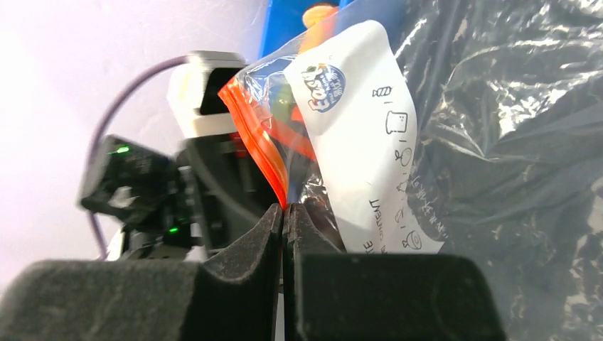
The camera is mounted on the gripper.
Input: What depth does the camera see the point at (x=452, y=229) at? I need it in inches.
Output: 14.1
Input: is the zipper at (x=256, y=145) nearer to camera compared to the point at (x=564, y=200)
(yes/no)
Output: Yes
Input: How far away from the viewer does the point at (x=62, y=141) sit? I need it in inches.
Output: 22.7
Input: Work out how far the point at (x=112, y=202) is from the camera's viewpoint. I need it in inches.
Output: 9.7
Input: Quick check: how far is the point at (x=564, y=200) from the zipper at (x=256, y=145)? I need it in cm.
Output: 28.2
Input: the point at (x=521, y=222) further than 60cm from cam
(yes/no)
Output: No
